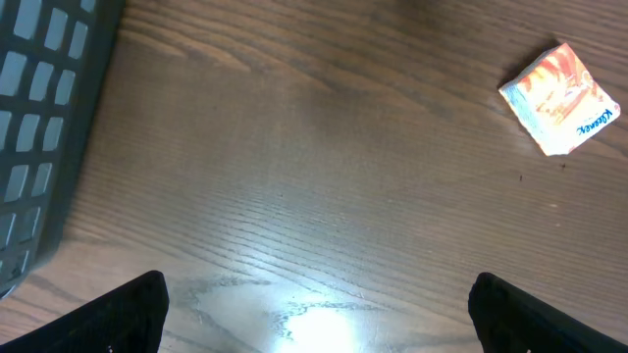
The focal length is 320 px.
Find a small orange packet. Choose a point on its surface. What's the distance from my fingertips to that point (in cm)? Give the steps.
Where the fingertips would meet: pixel (313, 290), depth ≈ 9.5 cm
Small orange packet: pixel (563, 108), depth ≈ 25.1 cm
Forward = object depth − fingertip depth = 25.1 − 9.5 = 15.6 cm
Right of the fingertips ≈ 19.8 cm
Down from the fingertips ≈ -8.9 cm
Straight-line distance = √(forward² + right² + down²) = √(15.6² + 19.8² + (-8.9)²) = 26.7 cm
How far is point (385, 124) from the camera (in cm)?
28.5
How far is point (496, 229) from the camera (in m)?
0.290
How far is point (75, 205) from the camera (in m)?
0.298
